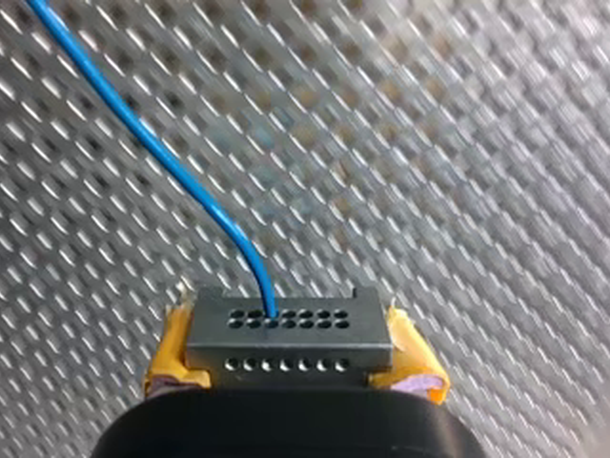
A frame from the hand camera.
Estimate the distance from the camera to the point at <159, 256>. I need it in cm.
Answer: 30.1 cm.
Let me know the depth of the point at <304, 207>. I need it in cm.
Answer: 29.3 cm.
For this image, determine the depth of the point at <601, 174>. I need it in cm.
Answer: 29.8 cm.
How far back from the lens is the point at <119, 336> in cm?
Answer: 32.5 cm.
Give me the range from the camera to the point at <63, 384>. I need it in cm.
Answer: 33.9 cm.
How far away does the point at <437, 327> sit from the point where this was shot in cm?
Answer: 34.2 cm.
Depth to the point at <63, 363>, please. I need it in cm.
Answer: 33.1 cm.
